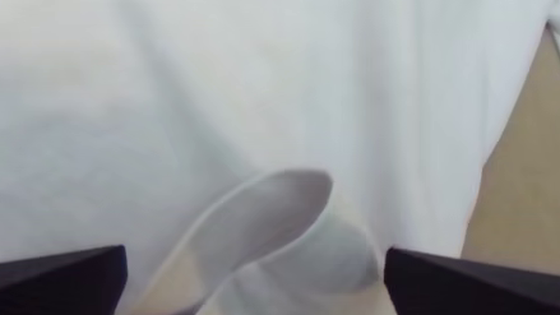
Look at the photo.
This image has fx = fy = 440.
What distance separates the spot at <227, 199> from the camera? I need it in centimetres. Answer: It's 13.0 cm away.
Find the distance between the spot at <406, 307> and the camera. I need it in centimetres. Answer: The depth is 9.7 cm.
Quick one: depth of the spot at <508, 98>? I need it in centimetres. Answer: The spot at <508, 98> sits about 20.8 cm away.
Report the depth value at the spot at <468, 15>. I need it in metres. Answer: 0.211 m, roughly.
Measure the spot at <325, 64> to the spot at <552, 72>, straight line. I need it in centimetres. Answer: Approximately 20.1 cm.
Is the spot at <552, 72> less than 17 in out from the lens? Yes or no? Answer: yes
